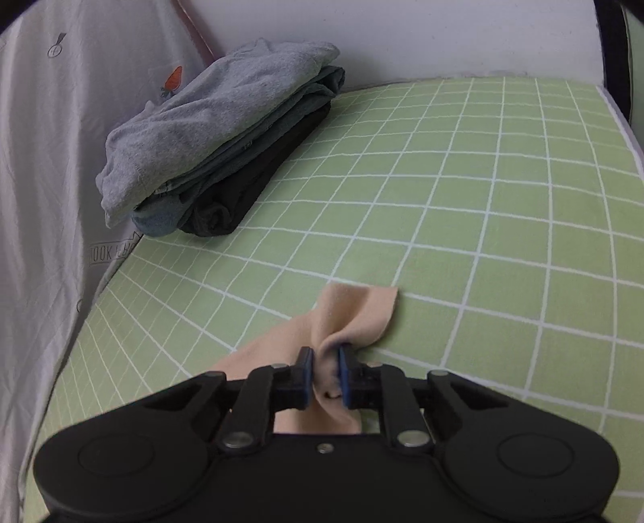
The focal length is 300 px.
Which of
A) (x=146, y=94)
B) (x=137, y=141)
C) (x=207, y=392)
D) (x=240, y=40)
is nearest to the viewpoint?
(x=207, y=392)

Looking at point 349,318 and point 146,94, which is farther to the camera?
point 146,94

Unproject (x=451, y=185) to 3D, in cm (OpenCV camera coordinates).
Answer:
(9.3, -7.2, 21.0)

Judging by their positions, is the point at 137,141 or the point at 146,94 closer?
the point at 137,141

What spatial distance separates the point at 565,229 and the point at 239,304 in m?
0.244

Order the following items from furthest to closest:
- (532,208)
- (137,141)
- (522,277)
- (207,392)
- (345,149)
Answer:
(345,149), (137,141), (532,208), (522,277), (207,392)

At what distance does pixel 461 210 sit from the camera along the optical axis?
0.627 ft

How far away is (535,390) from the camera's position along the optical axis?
10.9cm

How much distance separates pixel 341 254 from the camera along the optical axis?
8.54 inches

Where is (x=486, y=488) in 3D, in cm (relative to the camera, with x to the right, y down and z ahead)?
(2.7, 3.6, 3.7)

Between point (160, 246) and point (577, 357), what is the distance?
19.01 inches

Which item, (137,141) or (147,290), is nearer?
(137,141)

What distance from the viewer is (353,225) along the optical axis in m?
0.230

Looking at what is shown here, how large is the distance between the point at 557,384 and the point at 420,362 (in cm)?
7.3

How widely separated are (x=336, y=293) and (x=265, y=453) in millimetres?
116

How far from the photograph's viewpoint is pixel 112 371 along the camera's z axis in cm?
27.4

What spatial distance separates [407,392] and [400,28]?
1.482 ft

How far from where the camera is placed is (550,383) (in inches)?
4.20

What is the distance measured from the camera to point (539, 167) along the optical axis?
0.179m

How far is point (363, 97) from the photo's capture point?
39.9cm

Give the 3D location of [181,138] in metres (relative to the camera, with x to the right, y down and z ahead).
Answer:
(-0.146, -0.139, 0.247)

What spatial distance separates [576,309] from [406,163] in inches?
7.43

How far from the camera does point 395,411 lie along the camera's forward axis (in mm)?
67
